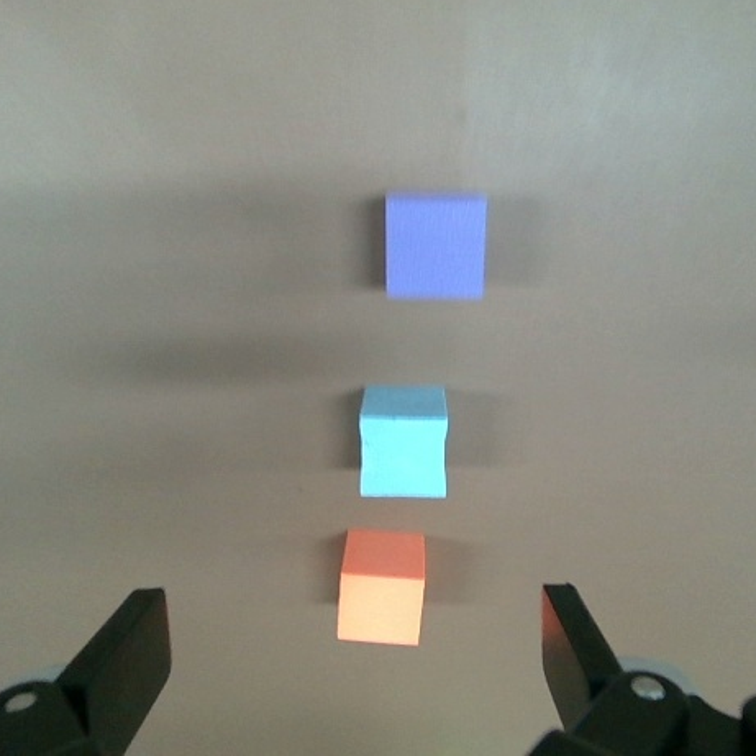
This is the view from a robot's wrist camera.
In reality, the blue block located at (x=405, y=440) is six centimetres wide.
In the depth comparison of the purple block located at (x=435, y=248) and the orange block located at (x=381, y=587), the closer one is the purple block.
